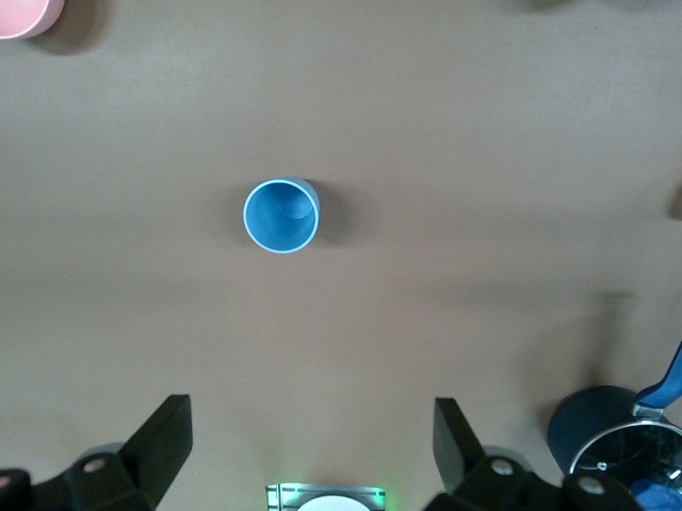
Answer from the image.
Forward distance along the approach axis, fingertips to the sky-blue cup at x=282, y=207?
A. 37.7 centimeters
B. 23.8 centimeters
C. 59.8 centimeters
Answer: A
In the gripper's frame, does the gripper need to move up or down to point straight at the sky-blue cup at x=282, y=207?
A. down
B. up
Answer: B
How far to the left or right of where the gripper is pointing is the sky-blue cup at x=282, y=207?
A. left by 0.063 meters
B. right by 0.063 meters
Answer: A
